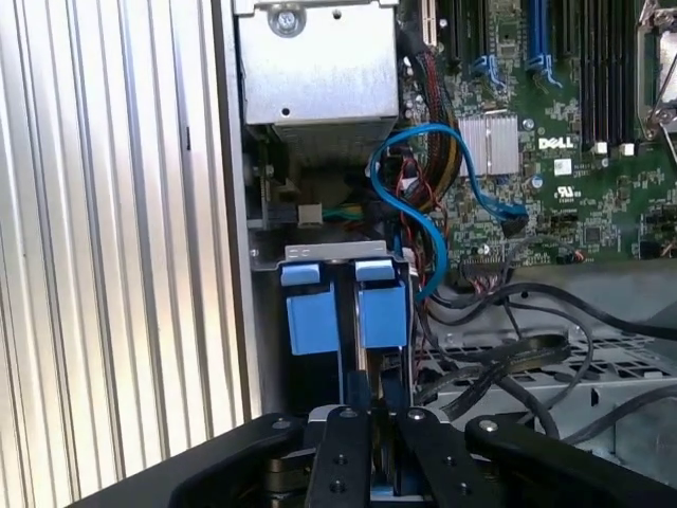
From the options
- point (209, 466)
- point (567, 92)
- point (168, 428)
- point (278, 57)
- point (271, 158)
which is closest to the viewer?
point (209, 466)

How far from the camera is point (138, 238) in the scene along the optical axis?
0.324 metres

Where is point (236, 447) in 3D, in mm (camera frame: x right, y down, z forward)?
(-24, 44, 98)

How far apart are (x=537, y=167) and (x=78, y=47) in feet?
1.182

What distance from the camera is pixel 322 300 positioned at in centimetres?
18.5

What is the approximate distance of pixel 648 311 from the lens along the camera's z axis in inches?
13.29

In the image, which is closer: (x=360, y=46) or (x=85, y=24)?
(x=360, y=46)

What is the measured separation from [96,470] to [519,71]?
454 millimetres

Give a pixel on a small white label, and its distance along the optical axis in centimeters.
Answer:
[561,166], 31.5 centimeters

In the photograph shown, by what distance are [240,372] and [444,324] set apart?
0.202 metres

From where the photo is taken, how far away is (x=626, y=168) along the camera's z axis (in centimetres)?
31.8

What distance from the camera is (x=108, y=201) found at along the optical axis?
32.1 centimetres

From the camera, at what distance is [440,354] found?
315 mm

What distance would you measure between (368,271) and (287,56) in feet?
0.306

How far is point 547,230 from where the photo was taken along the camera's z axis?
32.0cm

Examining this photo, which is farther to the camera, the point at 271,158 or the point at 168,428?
the point at 168,428

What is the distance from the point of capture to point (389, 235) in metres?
0.279

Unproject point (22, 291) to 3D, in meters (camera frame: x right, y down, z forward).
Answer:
(-0.247, 0.025, 0.324)

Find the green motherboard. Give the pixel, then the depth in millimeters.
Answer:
(592, 206), 320 millimeters
